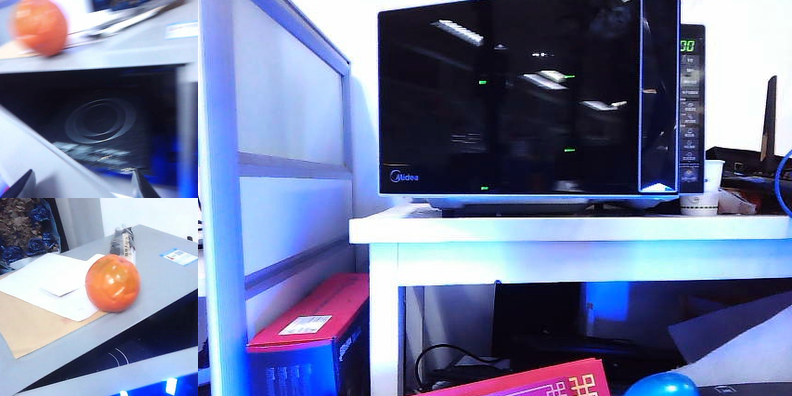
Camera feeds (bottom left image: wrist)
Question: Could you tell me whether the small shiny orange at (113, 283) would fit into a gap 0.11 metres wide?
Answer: yes

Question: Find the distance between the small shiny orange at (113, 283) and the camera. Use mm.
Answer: 333

